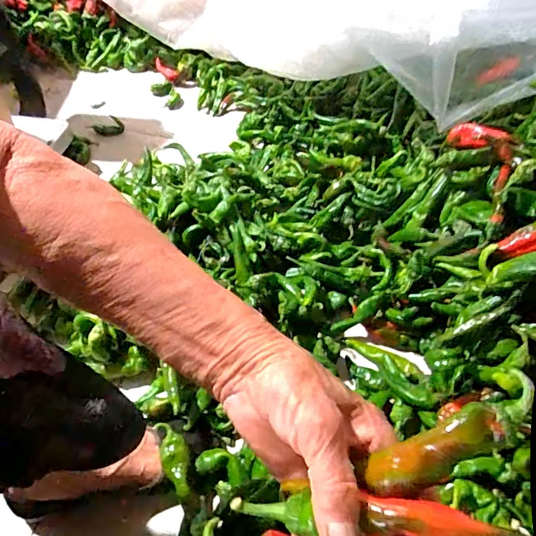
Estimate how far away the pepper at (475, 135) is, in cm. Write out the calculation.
Endpoints: (446, 137), (511, 137)
Actual size: about 8.6 cm
Apparent size = 511 - 446 = 65 px
Focal length: about 450 px
Depth = focal length * actual size / apparent size = 450 * 8.6 / 65 = 59.5 cm
